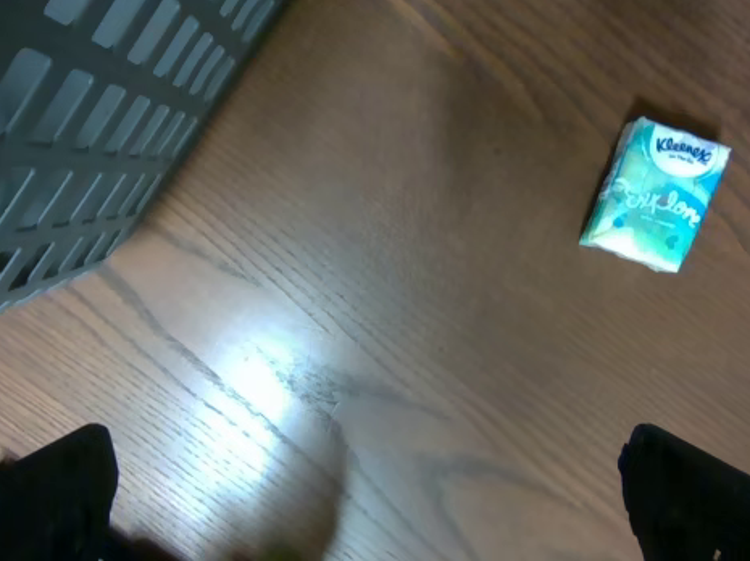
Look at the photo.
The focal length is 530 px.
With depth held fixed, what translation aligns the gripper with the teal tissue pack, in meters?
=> 0.165 m right / 0.002 m up
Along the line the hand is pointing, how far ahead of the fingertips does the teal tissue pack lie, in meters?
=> approx. 0.207 m
